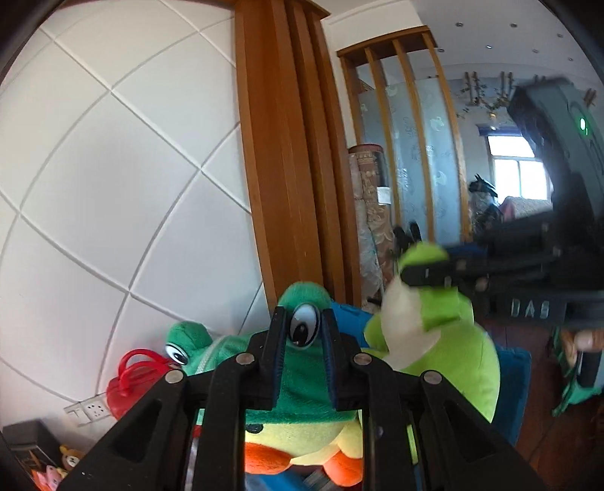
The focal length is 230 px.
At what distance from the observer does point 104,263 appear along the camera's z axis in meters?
0.440

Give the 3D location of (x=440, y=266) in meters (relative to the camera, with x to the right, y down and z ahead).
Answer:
(0.094, 0.007, 0.137)

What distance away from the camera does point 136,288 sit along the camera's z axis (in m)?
0.512

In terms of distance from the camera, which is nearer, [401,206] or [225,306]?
[225,306]

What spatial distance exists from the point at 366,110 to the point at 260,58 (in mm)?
915

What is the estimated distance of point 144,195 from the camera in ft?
1.675

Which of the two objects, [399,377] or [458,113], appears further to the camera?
[458,113]

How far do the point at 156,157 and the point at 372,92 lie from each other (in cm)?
133.0

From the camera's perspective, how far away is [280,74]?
0.627 meters

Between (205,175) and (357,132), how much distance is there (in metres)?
1.070

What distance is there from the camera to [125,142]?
0.438 meters

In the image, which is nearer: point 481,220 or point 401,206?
point 401,206

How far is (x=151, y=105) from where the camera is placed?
1.524 ft

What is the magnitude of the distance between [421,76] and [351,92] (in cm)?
49.6

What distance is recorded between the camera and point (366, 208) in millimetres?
1138

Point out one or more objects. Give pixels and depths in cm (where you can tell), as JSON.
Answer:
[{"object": "white panelled wall", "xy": [113, 188], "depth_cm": 43.8}, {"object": "lime-green plush", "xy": [453, 351]}, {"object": "wall socket", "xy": [90, 409]}, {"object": "red handbag", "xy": [128, 377], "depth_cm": 38.4}, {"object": "wooden pillar", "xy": [279, 150], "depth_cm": 70.6}, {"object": "green frog plush", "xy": [302, 407]}]

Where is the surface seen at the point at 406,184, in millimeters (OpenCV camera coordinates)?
(636, -428, 1257)

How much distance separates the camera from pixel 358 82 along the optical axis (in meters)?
1.266
